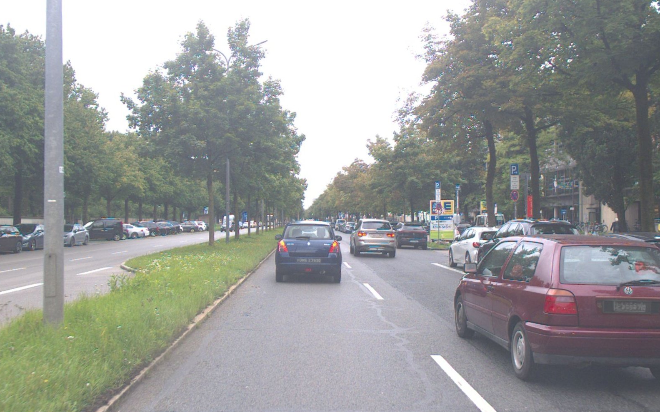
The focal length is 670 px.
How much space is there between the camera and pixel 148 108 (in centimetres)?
2772

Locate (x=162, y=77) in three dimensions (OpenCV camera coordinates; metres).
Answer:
(-7.50, -5.48, 30.16)

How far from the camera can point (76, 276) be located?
732 inches

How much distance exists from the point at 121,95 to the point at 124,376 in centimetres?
2340

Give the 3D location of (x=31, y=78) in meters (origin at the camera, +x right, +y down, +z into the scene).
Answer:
(-20.50, -8.35, 46.22)

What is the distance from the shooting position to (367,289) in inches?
606

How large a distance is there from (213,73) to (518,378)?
77.3 feet

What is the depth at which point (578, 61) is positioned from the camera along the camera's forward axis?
15.7 metres

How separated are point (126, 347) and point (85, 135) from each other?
44735 millimetres

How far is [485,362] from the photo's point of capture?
7.33 m

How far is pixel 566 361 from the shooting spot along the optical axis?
572cm

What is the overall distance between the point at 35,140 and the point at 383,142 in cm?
2519

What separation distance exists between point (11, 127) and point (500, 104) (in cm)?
2673

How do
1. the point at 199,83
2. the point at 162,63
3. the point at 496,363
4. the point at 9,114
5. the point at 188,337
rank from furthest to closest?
the point at 9,114
the point at 199,83
the point at 162,63
the point at 188,337
the point at 496,363

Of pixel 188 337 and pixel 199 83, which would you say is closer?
pixel 188 337

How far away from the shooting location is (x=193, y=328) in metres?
8.98

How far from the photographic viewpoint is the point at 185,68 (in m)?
29.7

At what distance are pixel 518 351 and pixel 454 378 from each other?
0.75 metres

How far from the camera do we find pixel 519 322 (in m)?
6.67

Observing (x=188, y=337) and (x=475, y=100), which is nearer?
(x=188, y=337)

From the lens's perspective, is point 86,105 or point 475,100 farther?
point 86,105

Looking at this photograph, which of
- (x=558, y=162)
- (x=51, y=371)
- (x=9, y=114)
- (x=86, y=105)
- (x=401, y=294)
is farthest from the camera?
(x=558, y=162)

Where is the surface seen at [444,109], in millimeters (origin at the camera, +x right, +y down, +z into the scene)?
(4403, -3553, 25989)
